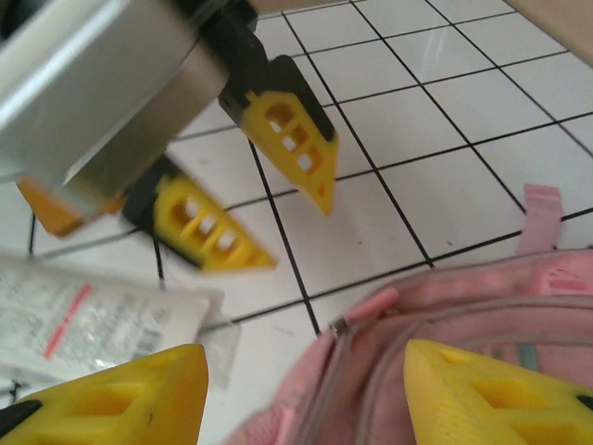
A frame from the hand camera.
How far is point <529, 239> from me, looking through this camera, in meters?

Looks like 0.29 m.

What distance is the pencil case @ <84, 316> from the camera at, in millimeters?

252 mm from the camera.

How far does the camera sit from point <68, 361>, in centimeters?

That's 24 cm.

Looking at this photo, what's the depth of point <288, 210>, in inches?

Looks like 12 in.

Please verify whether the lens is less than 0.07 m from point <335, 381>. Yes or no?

no

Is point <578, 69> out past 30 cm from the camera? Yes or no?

yes

